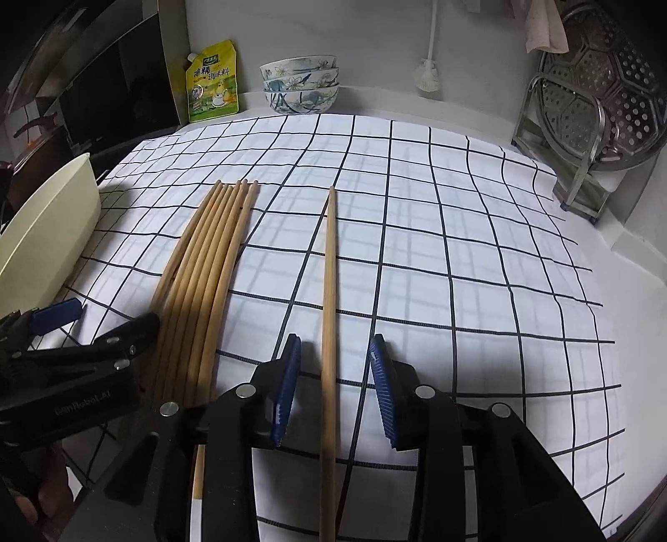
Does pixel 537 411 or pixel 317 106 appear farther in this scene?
pixel 317 106

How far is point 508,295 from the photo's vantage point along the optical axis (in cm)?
14.6

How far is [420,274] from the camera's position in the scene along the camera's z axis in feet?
0.515

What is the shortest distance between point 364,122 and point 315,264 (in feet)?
0.719

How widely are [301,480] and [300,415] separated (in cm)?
3.3

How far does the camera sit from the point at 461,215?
193mm

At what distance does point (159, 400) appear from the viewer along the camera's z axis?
0.104 meters

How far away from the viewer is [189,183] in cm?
23.2

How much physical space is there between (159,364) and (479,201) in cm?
28.4

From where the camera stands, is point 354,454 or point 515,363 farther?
point 515,363

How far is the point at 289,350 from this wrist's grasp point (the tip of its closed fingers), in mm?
32

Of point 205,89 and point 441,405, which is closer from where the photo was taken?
point 441,405

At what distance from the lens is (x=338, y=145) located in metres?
0.267

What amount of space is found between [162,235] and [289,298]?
13.7 centimetres

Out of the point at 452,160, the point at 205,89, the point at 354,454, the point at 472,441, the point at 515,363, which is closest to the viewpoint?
the point at 472,441

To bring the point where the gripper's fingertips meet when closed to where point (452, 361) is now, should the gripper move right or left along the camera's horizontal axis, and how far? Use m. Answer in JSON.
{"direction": "right", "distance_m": 0.062}

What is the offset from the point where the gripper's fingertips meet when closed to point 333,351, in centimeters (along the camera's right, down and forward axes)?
(-0.2, -0.3, -0.3)

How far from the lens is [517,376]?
11.3 cm

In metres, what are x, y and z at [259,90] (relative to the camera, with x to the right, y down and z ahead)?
(-0.150, -0.384, 0.383)

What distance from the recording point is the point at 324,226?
18.3 cm

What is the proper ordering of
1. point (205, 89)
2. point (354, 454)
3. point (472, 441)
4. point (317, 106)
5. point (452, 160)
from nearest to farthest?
1. point (472, 441)
2. point (354, 454)
3. point (452, 160)
4. point (317, 106)
5. point (205, 89)

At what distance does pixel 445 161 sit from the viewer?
25.0 centimetres

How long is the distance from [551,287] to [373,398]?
16.4cm

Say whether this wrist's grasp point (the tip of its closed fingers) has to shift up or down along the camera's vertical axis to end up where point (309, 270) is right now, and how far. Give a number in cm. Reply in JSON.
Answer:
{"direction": "up", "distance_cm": 4.5}

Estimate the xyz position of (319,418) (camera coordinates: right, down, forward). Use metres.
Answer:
(-0.007, 0.062, 0.107)

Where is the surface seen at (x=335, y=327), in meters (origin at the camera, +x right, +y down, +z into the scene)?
(0.000, 0.023, 0.136)

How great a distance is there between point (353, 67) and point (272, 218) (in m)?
0.367
